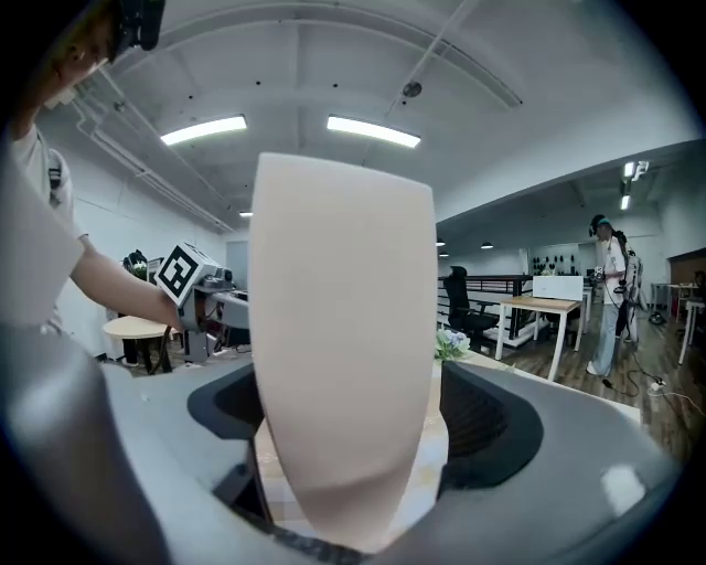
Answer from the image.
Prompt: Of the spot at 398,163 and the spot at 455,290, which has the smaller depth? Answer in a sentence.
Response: In the comparison between the spot at 398,163 and the spot at 455,290, the closer to the camera is the spot at 455,290.

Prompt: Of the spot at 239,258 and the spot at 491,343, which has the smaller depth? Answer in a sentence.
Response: In the comparison between the spot at 239,258 and the spot at 491,343, the closer to the camera is the spot at 491,343.

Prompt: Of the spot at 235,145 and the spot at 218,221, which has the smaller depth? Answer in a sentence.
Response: In the comparison between the spot at 235,145 and the spot at 218,221, the closer to the camera is the spot at 235,145.

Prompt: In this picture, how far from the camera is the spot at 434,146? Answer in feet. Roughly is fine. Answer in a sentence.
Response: From where the picture was taken, the spot at 434,146 is about 8 feet away.

